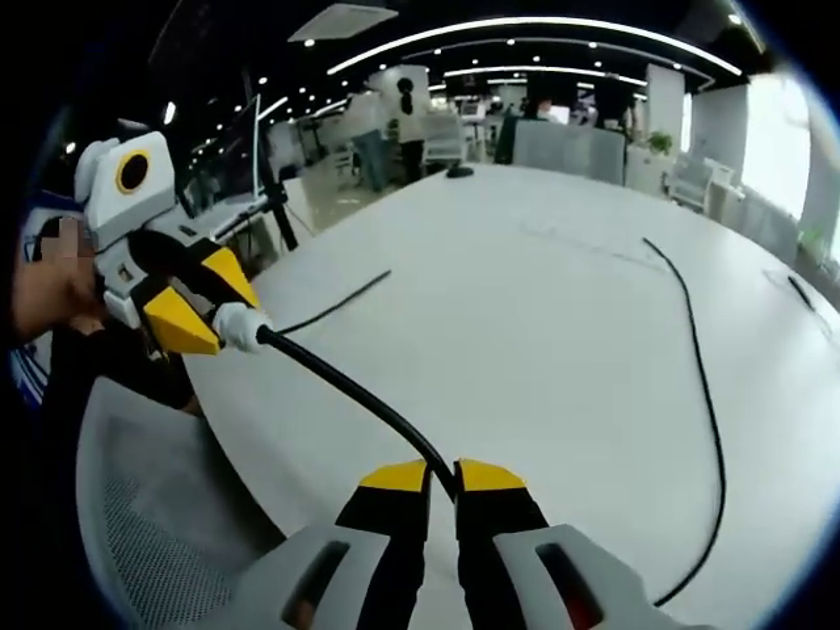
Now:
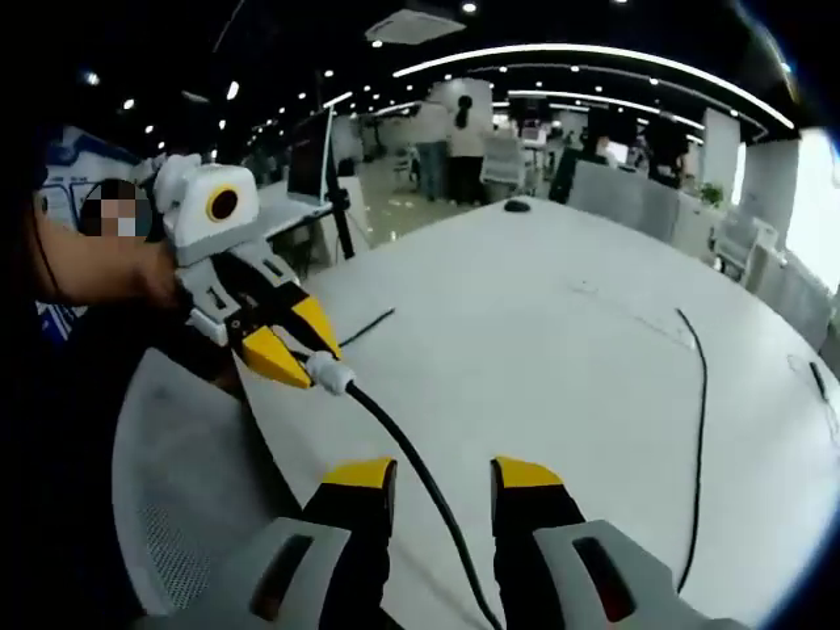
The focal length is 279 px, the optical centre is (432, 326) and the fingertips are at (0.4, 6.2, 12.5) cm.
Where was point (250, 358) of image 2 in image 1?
[156, 329]
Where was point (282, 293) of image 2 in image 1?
[194, 251]
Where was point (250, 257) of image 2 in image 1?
[165, 228]
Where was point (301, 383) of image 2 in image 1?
[210, 348]
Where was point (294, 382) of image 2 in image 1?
[204, 348]
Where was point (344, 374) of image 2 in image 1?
[253, 321]
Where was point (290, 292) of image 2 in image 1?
[202, 248]
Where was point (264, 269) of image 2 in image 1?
[178, 234]
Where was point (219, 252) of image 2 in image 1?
[135, 229]
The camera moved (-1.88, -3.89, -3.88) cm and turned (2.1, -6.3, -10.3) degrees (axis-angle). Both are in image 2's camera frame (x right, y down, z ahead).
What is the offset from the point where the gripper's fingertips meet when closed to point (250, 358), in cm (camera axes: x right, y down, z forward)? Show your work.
Match in image 1: (156, 329)
Lens distortion: too large to triangulate
Estimated depth ≈ 14.3 cm
Right of the camera ≈ -11.1 cm
Down from the camera ≈ 2.0 cm
From the fingertips = (right, down, depth) - fingertips = (-11.1, 2.0, 14.3) - (0.4, 6.2, 12.5) = (-11.5, -4.2, 1.8) cm
If I closed now, would that point be between the fingertips? no
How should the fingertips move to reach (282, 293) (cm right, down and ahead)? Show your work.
Match in image 1: (194, 251)
Lens distortion: too large to triangulate
Estimated depth ≈ 17.2 cm
Right of the camera ≈ -10.3 cm
Down from the camera ≈ -2.3 cm
From the fingertips = (right, down, depth) - fingertips = (-10.3, -2.3, 17.2) - (0.4, 6.2, 12.5) = (-10.7, -8.5, 4.7) cm
If I closed now, would that point be between the fingertips? no
